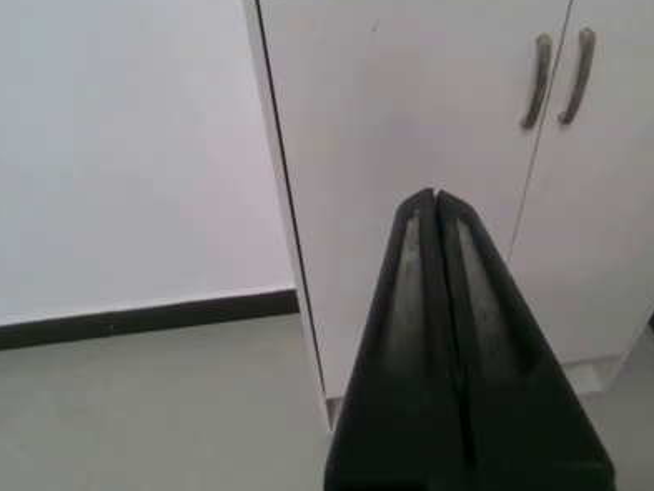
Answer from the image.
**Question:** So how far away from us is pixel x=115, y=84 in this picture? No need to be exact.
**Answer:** roughly 713 mm

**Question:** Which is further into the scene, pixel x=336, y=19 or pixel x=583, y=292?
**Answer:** pixel x=583, y=292

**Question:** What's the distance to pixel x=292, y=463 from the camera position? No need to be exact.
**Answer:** roughly 891 mm

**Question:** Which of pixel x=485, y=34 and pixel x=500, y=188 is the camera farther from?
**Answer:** pixel x=500, y=188

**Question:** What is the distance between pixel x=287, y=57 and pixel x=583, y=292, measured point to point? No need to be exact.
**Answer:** roughly 493 mm

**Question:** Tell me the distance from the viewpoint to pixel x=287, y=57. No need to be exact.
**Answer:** roughly 402 mm

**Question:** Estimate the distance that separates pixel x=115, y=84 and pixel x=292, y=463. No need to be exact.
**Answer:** roughly 612 mm

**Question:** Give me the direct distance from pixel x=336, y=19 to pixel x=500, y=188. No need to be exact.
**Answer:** roughly 240 mm

